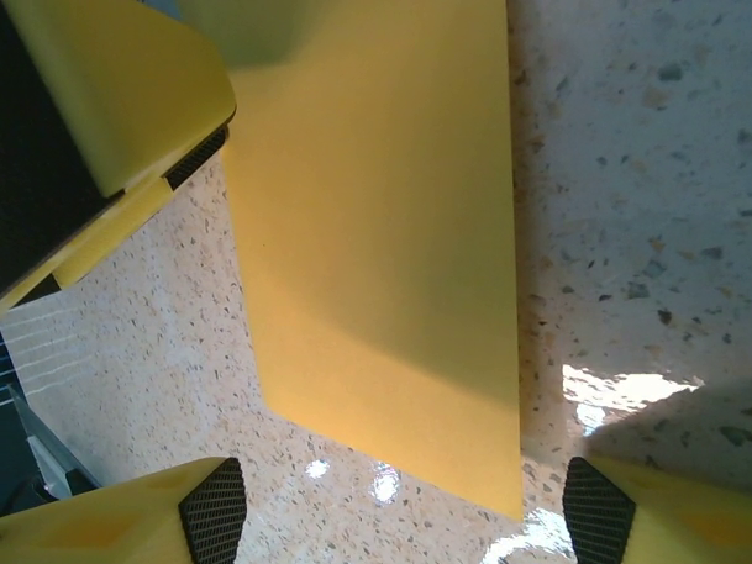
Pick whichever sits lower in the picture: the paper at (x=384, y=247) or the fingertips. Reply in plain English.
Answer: The fingertips are lower in the picture.
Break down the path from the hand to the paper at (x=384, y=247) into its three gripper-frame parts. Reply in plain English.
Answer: 4 mm left, 35 mm up and 35 mm forward to get there.
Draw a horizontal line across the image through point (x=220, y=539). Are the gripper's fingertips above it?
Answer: Yes.
